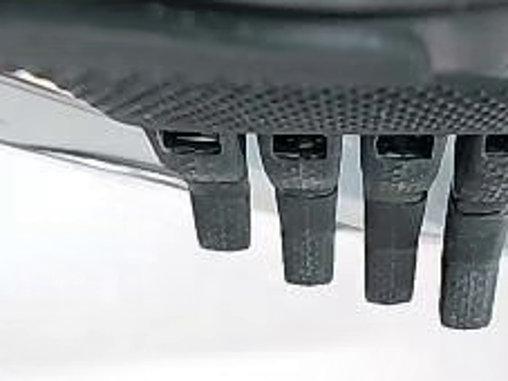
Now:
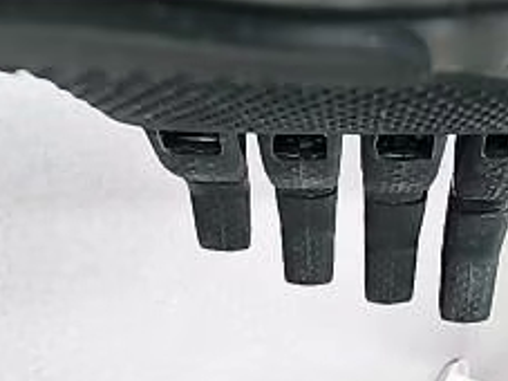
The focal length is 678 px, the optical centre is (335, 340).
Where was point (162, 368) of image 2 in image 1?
out of view
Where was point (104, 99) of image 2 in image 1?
on the gripper
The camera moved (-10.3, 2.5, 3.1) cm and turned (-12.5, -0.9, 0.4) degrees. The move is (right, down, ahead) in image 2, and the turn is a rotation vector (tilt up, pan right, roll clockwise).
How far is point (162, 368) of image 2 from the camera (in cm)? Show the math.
Match in image 1: out of view, so can't triangulate
Depth ~ 94.3 cm
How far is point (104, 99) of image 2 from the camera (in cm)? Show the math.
Match in image 1: it moves with the camera, so can't triangulate
Depth ~ 7.8 cm
